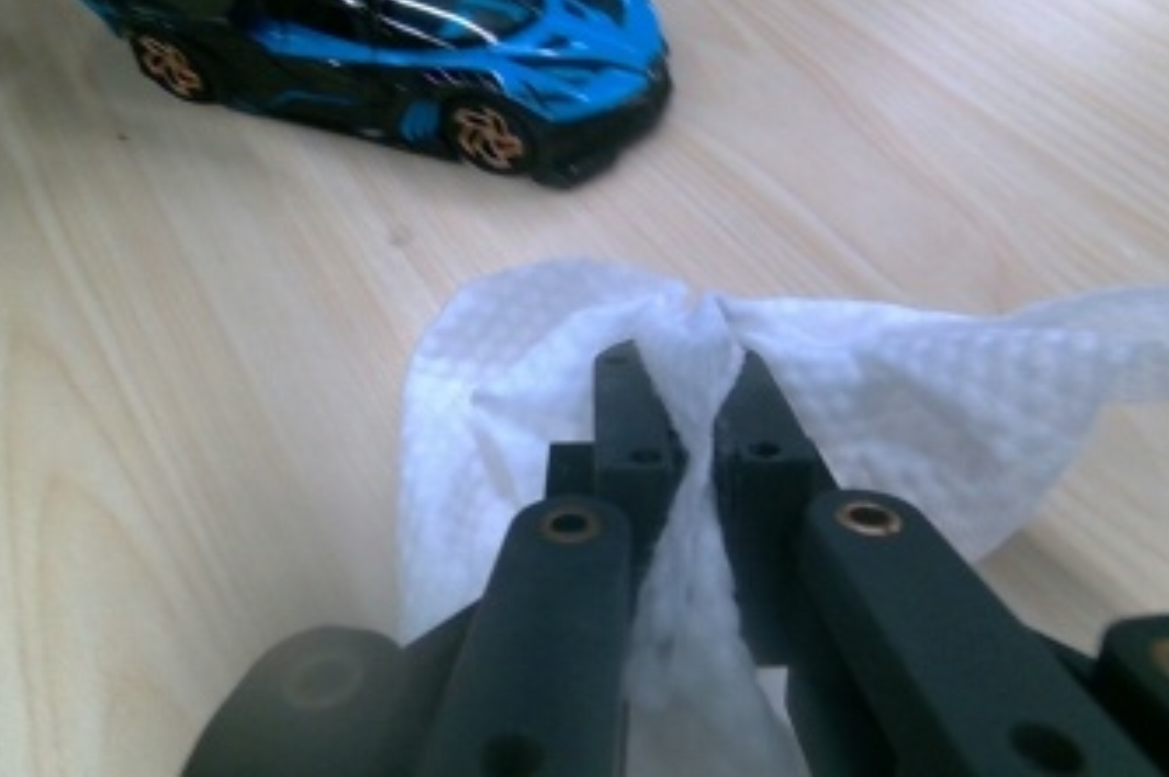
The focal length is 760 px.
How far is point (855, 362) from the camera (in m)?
0.097
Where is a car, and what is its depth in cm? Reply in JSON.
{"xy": [467, 50], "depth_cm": 17.4}
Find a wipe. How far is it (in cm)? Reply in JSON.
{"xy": [978, 404], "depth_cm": 9.5}
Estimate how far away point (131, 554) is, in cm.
13.3
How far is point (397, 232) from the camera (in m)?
0.175
